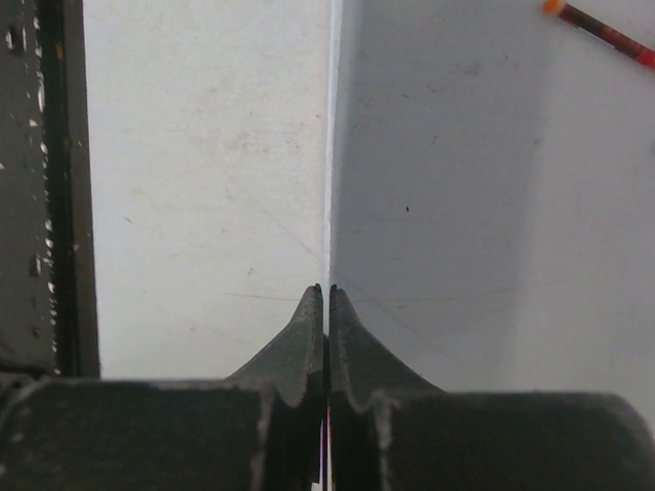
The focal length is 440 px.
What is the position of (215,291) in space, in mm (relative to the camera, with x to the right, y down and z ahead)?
(-84, 34, 332)

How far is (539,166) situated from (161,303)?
0.300 metres

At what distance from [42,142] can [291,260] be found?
0.190 metres

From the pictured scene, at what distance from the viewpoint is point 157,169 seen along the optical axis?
313 millimetres

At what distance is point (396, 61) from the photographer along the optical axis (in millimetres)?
305

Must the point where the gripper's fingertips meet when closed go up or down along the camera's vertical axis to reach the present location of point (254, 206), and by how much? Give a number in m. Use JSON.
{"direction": "up", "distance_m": 0.045}

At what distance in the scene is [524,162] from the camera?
1.057 feet

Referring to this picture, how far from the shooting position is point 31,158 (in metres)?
0.305

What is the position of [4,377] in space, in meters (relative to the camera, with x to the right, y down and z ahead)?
(-0.246, 0.101, 0.334)

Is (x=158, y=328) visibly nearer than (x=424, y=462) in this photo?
No

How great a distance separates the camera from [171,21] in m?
0.294

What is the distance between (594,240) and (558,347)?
8.9 centimetres

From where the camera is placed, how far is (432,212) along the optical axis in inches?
12.86

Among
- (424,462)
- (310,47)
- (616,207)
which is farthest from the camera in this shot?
(616,207)

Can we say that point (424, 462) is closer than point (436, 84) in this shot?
Yes

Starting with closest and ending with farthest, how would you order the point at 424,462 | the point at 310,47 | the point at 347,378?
the point at 424,462, the point at 347,378, the point at 310,47

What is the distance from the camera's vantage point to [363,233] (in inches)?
12.91

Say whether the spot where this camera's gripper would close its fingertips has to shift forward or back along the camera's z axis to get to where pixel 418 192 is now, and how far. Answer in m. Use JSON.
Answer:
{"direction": "forward", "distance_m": 0.174}

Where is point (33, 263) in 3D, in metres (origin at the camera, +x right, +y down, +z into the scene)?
(-0.214, 0.013, 0.319)

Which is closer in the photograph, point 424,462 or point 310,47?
point 424,462

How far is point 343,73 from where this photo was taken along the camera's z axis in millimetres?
305

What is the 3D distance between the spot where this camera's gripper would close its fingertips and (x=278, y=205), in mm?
181

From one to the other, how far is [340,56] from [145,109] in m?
0.139

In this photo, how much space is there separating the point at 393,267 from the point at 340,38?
16.6 cm

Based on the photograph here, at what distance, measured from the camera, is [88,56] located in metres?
0.296

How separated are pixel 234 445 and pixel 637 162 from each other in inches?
15.23

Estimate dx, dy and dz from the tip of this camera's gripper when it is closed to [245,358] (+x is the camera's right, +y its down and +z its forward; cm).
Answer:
(-6.4, 7.1, 19.4)
